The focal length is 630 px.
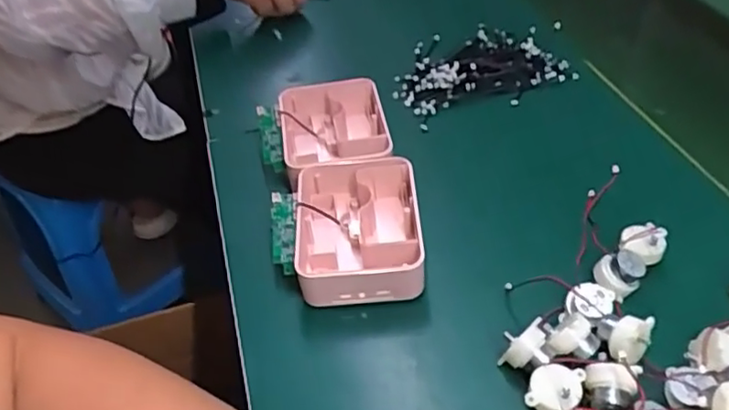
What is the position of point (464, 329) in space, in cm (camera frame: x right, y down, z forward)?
(7.7, 9.6, 48.1)

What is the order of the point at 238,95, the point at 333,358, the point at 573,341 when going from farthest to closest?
the point at 238,95
the point at 333,358
the point at 573,341

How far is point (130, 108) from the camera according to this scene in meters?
0.94

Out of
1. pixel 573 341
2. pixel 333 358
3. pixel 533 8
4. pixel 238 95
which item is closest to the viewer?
pixel 573 341

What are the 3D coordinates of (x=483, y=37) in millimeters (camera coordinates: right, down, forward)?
(142, -200, 751)

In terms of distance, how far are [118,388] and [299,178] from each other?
26.1 cm

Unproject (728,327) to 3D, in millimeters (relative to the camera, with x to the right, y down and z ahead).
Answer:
(246, 83, 425)

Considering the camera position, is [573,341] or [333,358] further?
[333,358]

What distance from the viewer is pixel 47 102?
2.798 ft

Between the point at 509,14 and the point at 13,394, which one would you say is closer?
the point at 13,394

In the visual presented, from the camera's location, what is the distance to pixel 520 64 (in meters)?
0.70

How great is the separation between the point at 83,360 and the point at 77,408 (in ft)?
0.11

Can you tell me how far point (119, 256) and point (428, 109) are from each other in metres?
0.98

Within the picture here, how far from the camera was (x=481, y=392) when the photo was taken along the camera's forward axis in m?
0.44

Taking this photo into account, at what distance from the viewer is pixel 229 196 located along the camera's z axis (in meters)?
0.59

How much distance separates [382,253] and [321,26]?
18.93 inches

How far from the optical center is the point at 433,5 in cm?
98.1

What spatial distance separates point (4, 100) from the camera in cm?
87.2

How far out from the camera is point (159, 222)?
1.31 m

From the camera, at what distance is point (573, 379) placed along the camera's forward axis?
0.40m

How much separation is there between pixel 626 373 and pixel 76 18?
64.7 centimetres

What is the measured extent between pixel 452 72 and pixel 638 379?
39.2 centimetres

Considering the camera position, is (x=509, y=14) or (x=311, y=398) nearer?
(x=311, y=398)
